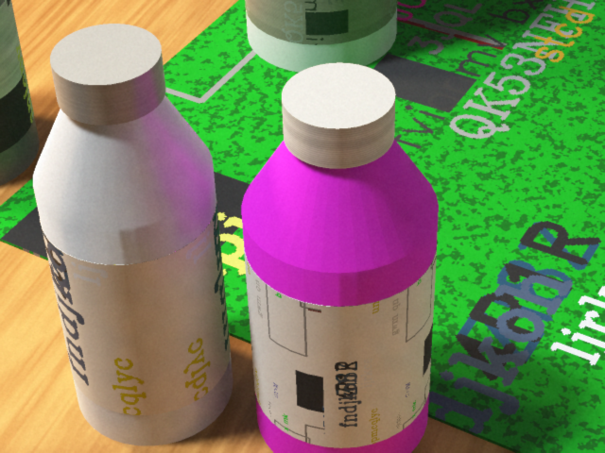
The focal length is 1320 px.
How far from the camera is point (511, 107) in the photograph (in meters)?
0.55

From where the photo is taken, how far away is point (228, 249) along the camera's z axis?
0.49 meters

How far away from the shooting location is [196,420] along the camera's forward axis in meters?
0.42

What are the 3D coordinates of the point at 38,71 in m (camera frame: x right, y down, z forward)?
(-0.118, -0.069, 0.586)

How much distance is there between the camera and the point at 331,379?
0.38 m

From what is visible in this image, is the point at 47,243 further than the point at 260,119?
No

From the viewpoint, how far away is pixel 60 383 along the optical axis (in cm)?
44.3

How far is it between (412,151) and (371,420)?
0.17m

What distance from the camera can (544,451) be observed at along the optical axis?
16.29 inches

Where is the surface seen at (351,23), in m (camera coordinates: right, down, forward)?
(0.021, -0.087, 0.562)

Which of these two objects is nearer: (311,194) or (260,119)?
(311,194)

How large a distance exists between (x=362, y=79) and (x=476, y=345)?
0.13 meters

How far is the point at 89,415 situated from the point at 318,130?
0.469 feet

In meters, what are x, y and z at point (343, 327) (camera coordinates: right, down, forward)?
(0.011, 0.028, 0.364)

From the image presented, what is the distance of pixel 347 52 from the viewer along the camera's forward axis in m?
0.57

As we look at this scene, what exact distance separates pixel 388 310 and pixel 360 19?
228 mm

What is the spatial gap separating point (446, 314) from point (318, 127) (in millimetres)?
144

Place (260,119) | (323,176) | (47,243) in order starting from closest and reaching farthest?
(323,176) < (47,243) < (260,119)

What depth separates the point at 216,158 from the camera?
533mm

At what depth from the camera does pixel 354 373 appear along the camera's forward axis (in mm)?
376

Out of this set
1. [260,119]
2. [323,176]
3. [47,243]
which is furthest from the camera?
[260,119]

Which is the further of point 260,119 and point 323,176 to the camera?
point 260,119

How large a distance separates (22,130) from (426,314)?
214 millimetres
